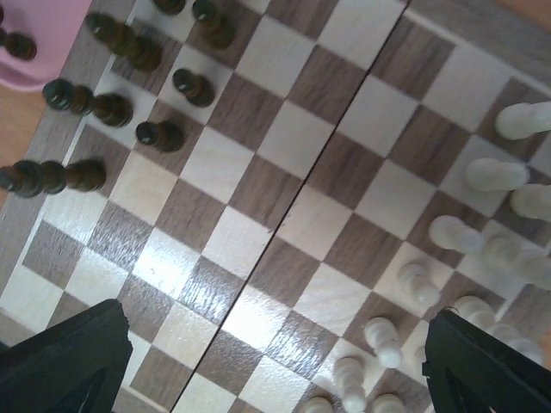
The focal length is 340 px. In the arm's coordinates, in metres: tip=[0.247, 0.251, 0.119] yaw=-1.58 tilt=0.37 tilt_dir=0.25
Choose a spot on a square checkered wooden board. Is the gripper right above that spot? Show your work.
Square checkered wooden board: at (250, 249)
Spot straight below the gripper: (295, 256)
Error right in the image ≈ -0.024 m
Error up in the image ≈ 0.003 m
Image right, in the arm's axes = (cos(yaw), sin(yaw)) = (cos(-1.58), sin(-1.58)) = (-0.009, -1.000)
Image up, in the arm's axes = (-sin(yaw), cos(yaw)) = (1.000, -0.009)
Move = error right × image right + error up × image up = -0.024 × (-0.009, -1.000) + 0.003 × (1.000, -0.009) = (0.003, 0.024) m
New position = tip + move = (0.247, 0.251) + (0.003, 0.024) = (0.250, 0.275) m
Length of the move = √(0.003² + 0.024²) = 0.024 m
Lined up (within 0.02 m)? 0.024 ≥ 0.02, so no
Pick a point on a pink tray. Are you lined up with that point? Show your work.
Pink tray: at (52, 21)
Spot straight below the gripper: (295, 256)
Error right in the image ≈ -0.147 m
Error up in the image ≈ 0.132 m
Image right, in the arm's axes = (cos(yaw), sin(yaw)) = (cos(-1.58), sin(-1.58)) = (-0.009, -1.000)
Image up, in the arm's axes = (-sin(yaw), cos(yaw)) = (1.000, -0.009)
Move = error right × image right + error up × image up = -0.147 × (-0.009, -1.000) + 0.132 × (1.000, -0.009) = (0.133, 0.146) m
New position = tip + move = (0.247, 0.251) + (0.133, 0.146) = (0.380, 0.397) m
Length of the move = √(0.133² + 0.146²) = 0.197 m
Lined up (within 0.02 m)? 0.197 ≥ 0.02, so no
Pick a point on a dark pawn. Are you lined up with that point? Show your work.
Dark pawn: at (112, 107)
Spot straight below the gripper: (295, 256)
Error right in the image ≈ -0.089 m
Error up in the image ≈ 0.073 m
Image right, in the arm's axes = (cos(yaw), sin(yaw)) = (cos(-1.58), sin(-1.58)) = (-0.009, -1.000)
Image up, in the arm's axes = (-sin(yaw), cos(yaw)) = (1.000, -0.009)
Move = error right × image right + error up × image up = -0.089 × (-0.009, -1.000) + 0.073 × (1.000, -0.009) = (0.074, 0.088) m
New position = tip + move = (0.247, 0.251) + (0.074, 0.088) = (0.321, 0.339) m
Length of the move = √(0.074² + 0.088²) = 0.115 m
Lined up (within 0.02 m)? 0.115 ≥ 0.02, so no
